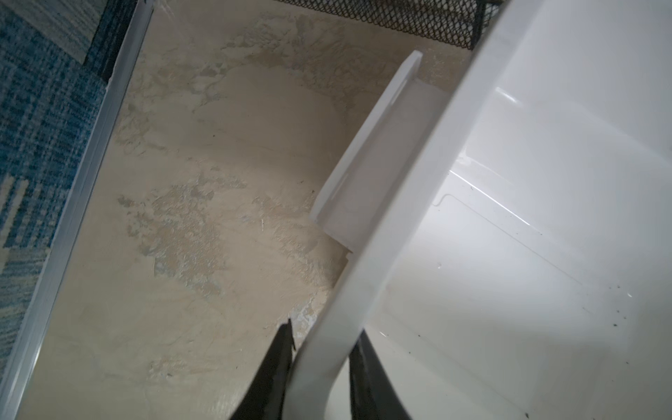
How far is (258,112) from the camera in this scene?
27.3cm

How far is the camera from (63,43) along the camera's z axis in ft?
0.870

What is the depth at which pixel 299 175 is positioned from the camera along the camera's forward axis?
0.263 m

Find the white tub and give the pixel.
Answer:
(407, 203)

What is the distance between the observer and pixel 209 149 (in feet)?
0.868

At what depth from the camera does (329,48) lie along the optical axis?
0.289 m

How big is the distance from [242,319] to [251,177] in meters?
0.138

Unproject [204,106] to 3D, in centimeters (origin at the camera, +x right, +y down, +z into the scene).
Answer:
(-13.6, -10.4, 27.2)

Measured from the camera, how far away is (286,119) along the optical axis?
27.3 cm

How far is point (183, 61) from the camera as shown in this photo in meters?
0.280

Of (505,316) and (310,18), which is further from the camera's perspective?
(310,18)

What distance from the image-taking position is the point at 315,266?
9.78 inches

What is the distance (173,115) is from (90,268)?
0.173 metres

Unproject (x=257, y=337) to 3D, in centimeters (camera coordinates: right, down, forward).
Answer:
(-6.6, 12.6, 23.6)

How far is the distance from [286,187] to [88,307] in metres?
0.228

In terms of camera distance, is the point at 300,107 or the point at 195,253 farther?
the point at 300,107

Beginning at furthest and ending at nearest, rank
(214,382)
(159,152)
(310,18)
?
1. (310,18)
2. (159,152)
3. (214,382)

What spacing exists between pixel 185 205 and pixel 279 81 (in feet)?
0.558
